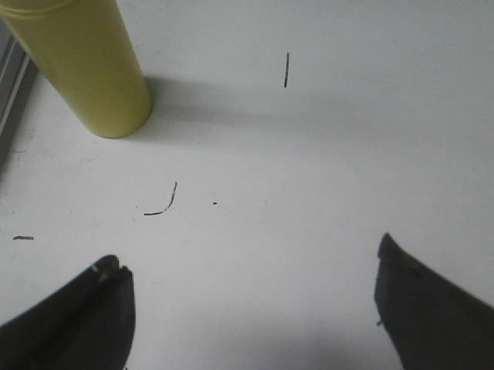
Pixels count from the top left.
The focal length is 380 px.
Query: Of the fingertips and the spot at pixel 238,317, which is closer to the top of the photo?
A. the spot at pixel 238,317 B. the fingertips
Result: B
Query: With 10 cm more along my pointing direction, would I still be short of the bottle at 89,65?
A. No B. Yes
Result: B
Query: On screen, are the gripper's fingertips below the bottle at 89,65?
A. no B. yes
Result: B
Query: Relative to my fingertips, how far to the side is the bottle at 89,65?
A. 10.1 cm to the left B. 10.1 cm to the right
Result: A
